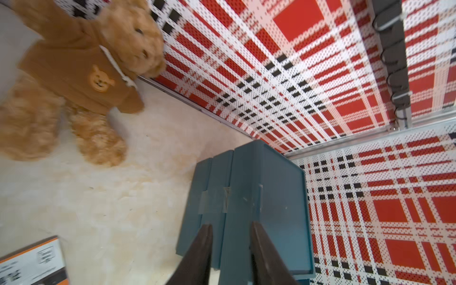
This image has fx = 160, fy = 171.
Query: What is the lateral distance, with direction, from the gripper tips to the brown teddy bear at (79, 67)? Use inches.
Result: 9.0 in to the left to line up with the brown teddy bear at (79, 67).
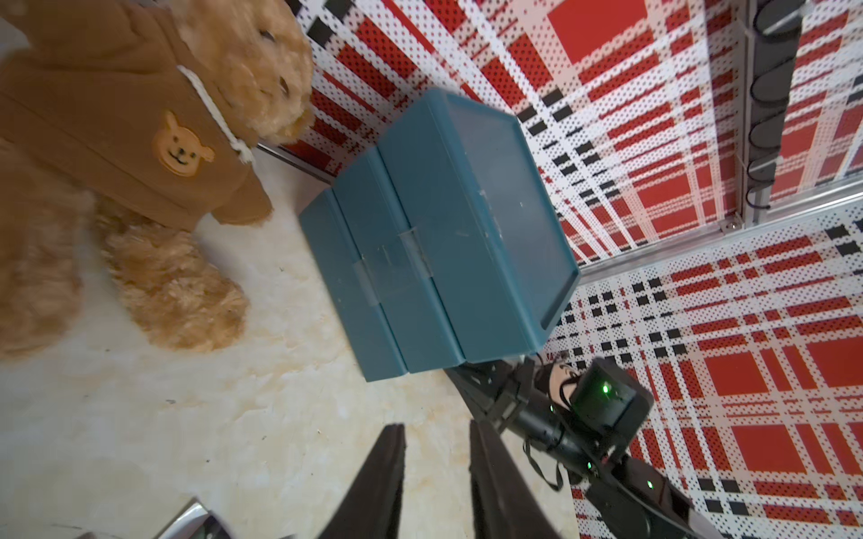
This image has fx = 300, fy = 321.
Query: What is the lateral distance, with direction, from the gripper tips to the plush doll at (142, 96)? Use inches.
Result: 7.3 in to the left to line up with the plush doll at (142, 96).
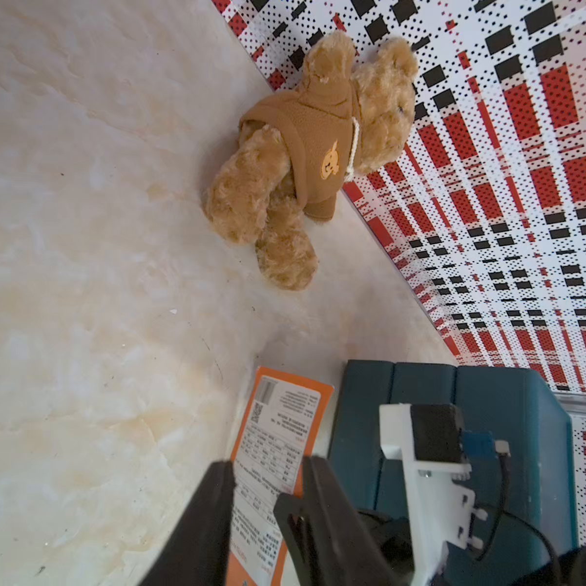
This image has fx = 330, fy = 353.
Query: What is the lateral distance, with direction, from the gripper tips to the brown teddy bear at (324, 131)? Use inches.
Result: 2.6 in to the right to line up with the brown teddy bear at (324, 131).
